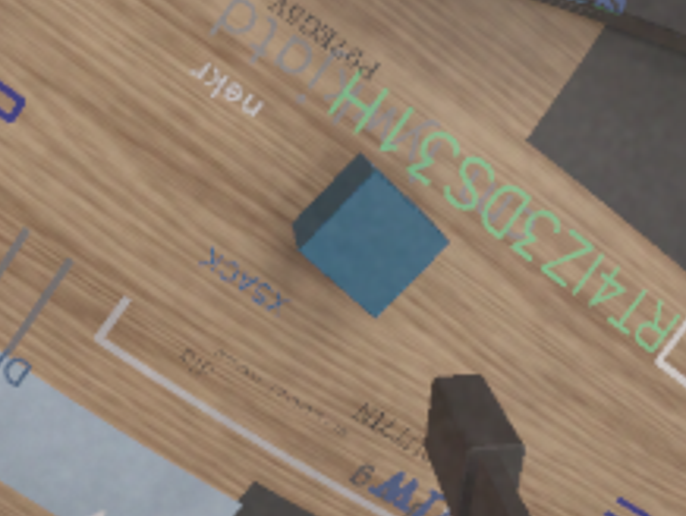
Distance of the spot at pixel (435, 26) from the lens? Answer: approx. 23.3 cm
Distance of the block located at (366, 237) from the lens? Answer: approx. 21.9 cm
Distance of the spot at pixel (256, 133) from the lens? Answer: approx. 23.6 cm
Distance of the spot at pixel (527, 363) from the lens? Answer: approx. 26.9 cm
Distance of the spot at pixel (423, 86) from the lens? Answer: approx. 23.8 cm
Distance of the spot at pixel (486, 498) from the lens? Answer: approx. 13.3 cm
